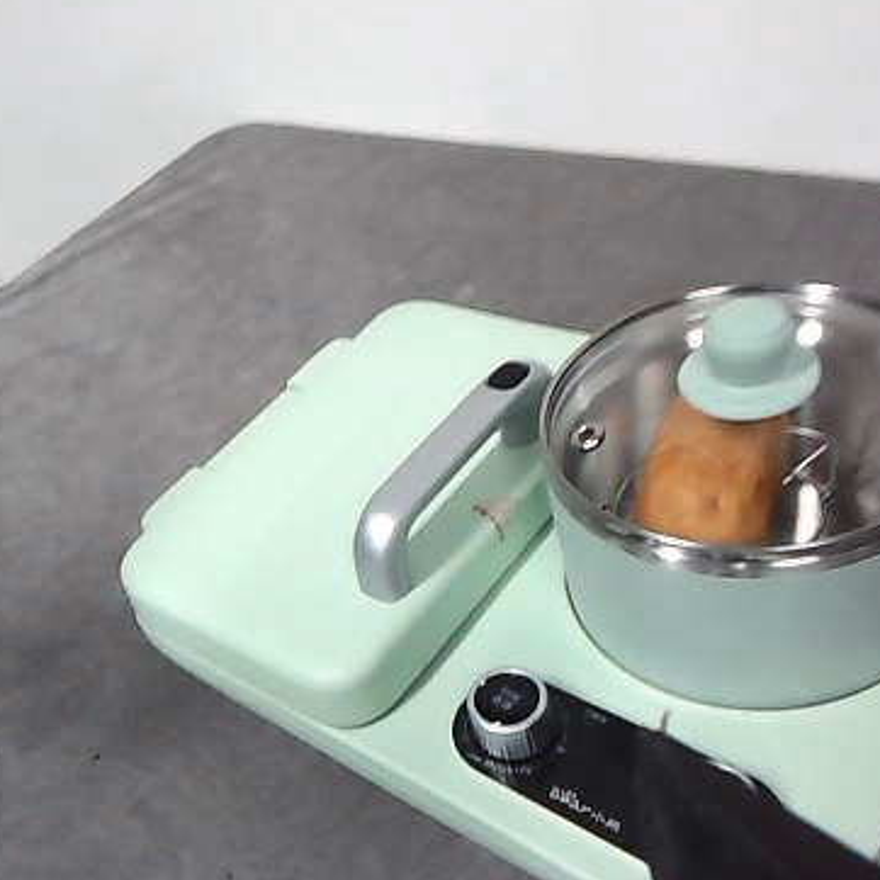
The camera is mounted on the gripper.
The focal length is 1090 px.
The off-center distance of the lid at <873, 392> from the gripper centerline is 8.7 inches right.
Distance from the fingertips to the orange-brown potato: 13.0 inches.
The distance between the lens and the lid at <873, 392> is 17.2 inches.
